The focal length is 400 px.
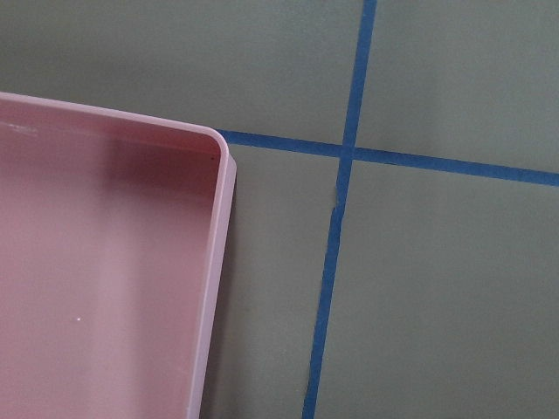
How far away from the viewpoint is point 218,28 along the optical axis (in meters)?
0.321

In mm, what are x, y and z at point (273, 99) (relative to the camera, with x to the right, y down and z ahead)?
(-5, -87, 323)

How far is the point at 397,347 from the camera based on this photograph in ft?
1.098

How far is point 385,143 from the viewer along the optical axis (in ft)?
1.061

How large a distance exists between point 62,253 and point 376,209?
0.261 metres

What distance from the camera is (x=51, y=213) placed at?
1.090 feet

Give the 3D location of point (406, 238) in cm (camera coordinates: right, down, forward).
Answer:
(10.2, 2.5, 32.8)

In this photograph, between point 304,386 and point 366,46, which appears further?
point 304,386

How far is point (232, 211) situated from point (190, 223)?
0.036 meters

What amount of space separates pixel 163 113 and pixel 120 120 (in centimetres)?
9.3

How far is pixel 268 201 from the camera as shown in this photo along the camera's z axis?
32.9 centimetres

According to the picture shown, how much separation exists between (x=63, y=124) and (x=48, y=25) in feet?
0.275

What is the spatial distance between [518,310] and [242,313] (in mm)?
226

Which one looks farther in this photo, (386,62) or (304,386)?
(304,386)

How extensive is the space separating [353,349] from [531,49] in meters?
0.278

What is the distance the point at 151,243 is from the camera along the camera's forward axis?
1.088 ft

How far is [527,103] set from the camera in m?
0.317

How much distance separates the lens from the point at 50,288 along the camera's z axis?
1.106 ft

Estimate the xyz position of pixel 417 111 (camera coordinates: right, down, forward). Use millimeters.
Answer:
(109, -77, 321)

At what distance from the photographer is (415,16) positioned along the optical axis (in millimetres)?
315
